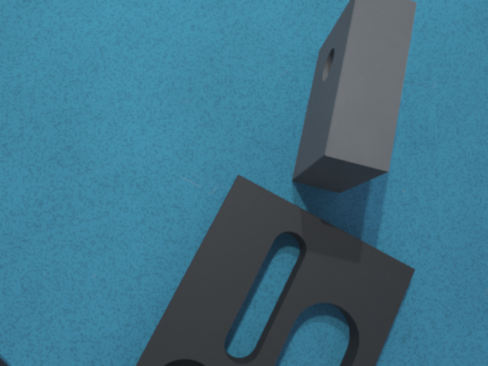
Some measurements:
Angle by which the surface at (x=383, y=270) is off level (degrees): 0
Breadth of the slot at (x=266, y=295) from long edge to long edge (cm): 2
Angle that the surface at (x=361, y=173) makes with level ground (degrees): 90
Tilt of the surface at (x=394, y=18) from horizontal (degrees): 0
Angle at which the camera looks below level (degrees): 78
